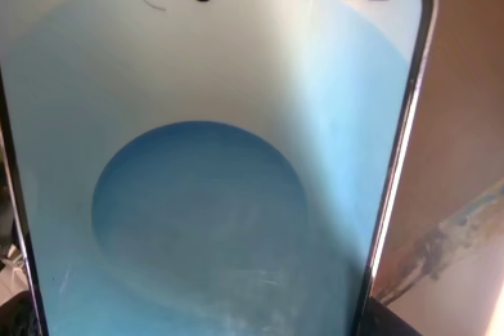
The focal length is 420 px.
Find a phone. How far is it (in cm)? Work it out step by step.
Position in the image: (203, 70)
Edge pixels: (9, 173), (397, 173)
Span in the image = 397 - 9 = 388 px
Actual span ≈ 7.0 cm
Depth = focal length × actual span / span in the image = 420 × 7.0 / 388 = 7.6 cm
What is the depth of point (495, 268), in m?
2.11
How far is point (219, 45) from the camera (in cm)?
6.8
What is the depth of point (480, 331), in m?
2.15
